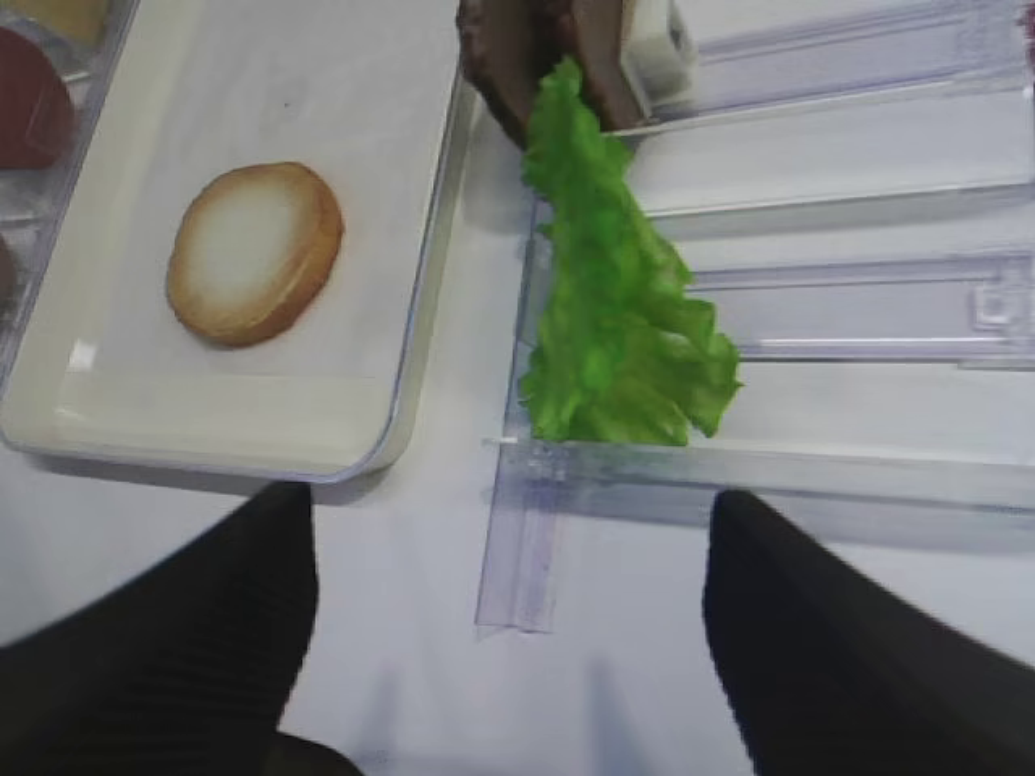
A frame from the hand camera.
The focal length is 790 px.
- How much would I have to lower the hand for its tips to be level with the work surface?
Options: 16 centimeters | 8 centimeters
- 16 centimeters
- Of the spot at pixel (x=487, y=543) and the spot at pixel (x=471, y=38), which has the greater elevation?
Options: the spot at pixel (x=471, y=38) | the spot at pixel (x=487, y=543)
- the spot at pixel (x=471, y=38)
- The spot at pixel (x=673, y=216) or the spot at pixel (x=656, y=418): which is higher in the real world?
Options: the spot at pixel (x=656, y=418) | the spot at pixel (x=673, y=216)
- the spot at pixel (x=656, y=418)
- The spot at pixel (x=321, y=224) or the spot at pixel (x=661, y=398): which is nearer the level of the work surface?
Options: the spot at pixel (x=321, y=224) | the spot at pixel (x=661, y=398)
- the spot at pixel (x=321, y=224)
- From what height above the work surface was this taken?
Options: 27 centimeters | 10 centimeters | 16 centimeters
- 27 centimeters
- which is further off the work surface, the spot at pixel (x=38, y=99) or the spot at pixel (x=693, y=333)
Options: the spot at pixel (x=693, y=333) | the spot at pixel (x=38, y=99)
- the spot at pixel (x=693, y=333)
